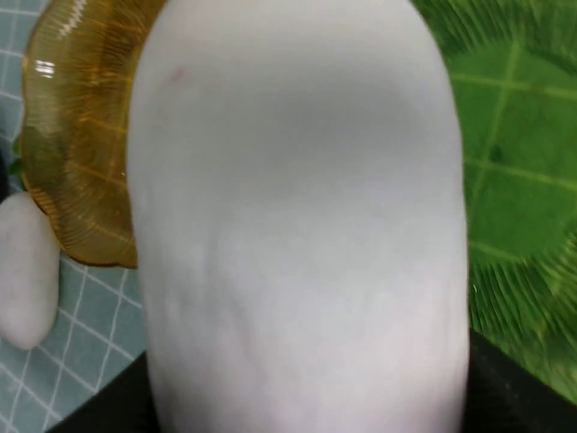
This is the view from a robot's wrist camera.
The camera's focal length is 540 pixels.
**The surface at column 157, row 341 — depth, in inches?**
Around 3.4 inches.

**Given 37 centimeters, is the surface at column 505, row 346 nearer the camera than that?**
Yes.

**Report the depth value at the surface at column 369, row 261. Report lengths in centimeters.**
Around 7.5 centimeters.

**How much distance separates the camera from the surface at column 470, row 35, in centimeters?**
Around 29.3 centimeters.

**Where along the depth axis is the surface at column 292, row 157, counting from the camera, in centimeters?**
Around 7.4 centimeters.

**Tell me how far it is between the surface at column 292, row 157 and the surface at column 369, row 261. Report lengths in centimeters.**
Around 1.8 centimeters.

